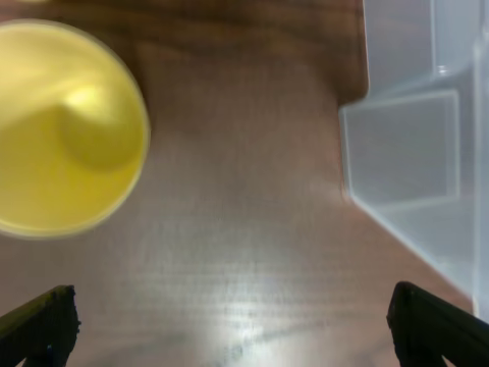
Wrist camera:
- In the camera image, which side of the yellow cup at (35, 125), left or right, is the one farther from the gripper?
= left
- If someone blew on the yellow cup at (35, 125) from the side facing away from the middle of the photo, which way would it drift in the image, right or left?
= right
